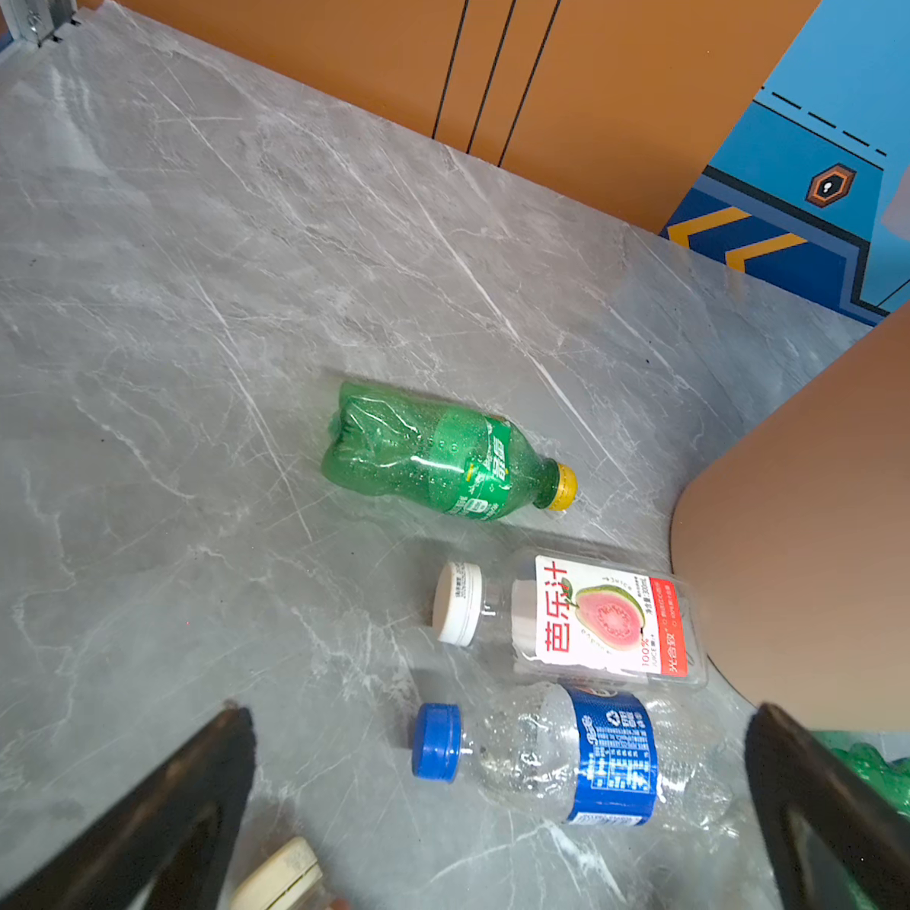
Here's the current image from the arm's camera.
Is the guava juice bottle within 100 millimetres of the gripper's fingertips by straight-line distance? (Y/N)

N

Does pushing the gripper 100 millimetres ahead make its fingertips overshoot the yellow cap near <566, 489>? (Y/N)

N

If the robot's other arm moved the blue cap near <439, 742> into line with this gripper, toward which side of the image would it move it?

right

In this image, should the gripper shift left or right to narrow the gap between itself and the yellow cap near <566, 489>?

right

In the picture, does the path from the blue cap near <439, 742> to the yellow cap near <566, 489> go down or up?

up

